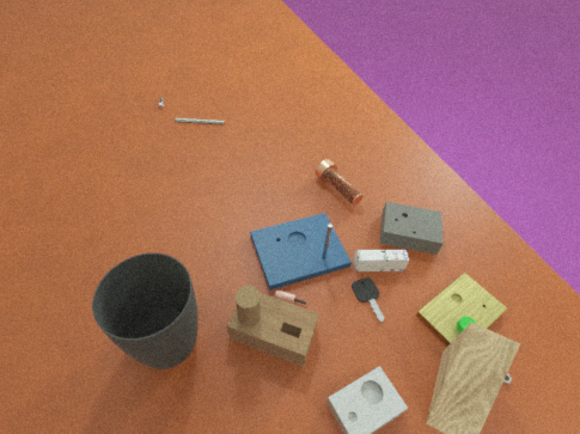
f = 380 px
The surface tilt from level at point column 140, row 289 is 85°.
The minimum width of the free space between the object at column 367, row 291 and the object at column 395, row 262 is 1.0 centimeters.
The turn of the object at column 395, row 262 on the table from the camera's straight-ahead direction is 85°.
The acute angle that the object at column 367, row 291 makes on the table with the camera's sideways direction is 71°.
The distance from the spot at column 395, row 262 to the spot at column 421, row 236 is 5.4 centimeters.
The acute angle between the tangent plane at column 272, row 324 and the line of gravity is 90°.
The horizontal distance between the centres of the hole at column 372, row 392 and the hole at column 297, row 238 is 19.3 centimeters.
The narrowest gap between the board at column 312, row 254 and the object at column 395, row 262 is 0.5 centimeters.
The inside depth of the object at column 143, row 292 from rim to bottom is 9.7 centimeters.
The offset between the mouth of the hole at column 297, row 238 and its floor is 0.4 centimeters.
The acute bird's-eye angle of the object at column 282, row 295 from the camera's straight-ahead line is 76°.
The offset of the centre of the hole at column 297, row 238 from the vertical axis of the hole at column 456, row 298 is 19.8 centimeters.
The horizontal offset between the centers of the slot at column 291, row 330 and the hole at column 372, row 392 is 9.3 centimeters.
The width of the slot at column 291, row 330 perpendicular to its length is 1.1 centimeters.
